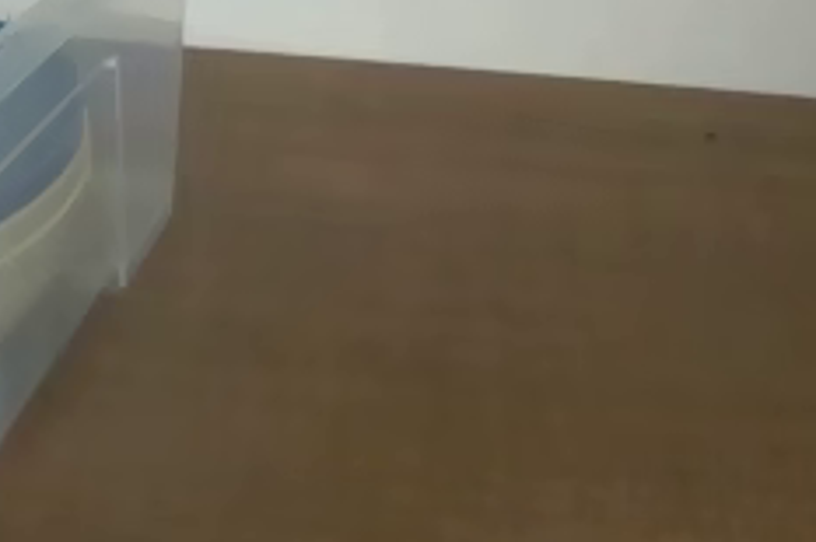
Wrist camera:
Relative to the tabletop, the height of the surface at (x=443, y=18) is 1.1 inches.
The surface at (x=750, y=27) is 1.5 inches above the tabletop.
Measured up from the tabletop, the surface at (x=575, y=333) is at 0.0 inches.
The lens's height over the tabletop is 9.8 inches.
